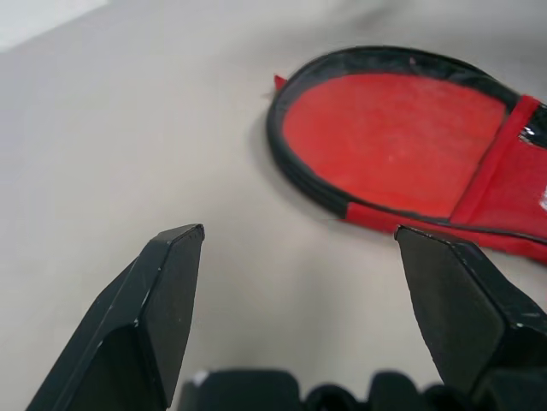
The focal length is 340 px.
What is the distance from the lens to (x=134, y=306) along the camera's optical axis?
6.1 cm

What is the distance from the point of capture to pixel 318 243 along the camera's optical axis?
193mm

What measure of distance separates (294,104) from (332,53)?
6.7 cm

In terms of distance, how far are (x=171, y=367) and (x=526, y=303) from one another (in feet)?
0.234

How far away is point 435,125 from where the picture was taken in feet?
0.812

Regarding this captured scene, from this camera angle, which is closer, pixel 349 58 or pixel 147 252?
pixel 147 252

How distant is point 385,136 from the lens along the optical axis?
0.793 ft

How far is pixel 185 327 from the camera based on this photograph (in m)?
0.080

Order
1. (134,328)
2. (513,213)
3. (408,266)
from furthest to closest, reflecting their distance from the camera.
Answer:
(513,213), (408,266), (134,328)

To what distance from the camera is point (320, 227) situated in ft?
0.662

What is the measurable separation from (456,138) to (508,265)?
99mm

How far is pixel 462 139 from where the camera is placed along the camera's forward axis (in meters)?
0.237

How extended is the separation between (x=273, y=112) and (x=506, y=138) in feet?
0.544

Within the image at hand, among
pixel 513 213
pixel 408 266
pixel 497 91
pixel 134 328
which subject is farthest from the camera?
pixel 497 91

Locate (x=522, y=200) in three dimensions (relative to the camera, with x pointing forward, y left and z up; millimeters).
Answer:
(195, -145, 4)

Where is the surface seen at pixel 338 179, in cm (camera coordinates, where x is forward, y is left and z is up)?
(21.2, -3.9, 1.8)

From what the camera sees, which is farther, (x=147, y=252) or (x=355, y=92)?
(x=355, y=92)

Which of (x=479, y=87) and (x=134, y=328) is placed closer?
(x=134, y=328)

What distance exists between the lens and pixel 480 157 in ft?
0.740

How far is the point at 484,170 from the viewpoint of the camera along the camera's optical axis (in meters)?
0.215

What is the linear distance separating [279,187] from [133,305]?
17.0 centimetres

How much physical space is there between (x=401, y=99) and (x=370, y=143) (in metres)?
0.061

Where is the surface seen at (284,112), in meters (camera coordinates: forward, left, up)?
(0.256, -0.005, 0.073)
